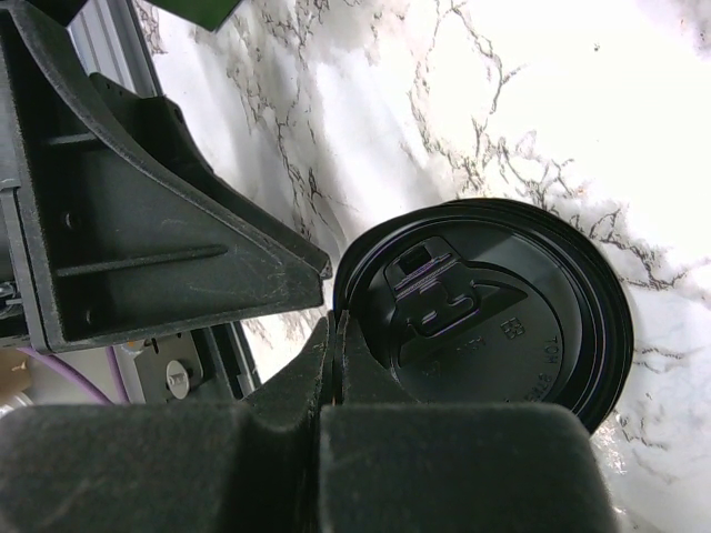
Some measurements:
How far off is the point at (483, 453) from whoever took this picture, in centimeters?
I'd estimate 3.1cm.

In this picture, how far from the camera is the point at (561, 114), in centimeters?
It's 15.9cm away.

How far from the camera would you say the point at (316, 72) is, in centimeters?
About 23.1cm.

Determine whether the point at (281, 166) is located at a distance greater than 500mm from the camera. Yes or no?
No.

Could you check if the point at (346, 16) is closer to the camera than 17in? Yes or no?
Yes.

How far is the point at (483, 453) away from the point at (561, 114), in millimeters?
Best guess: 160mm.

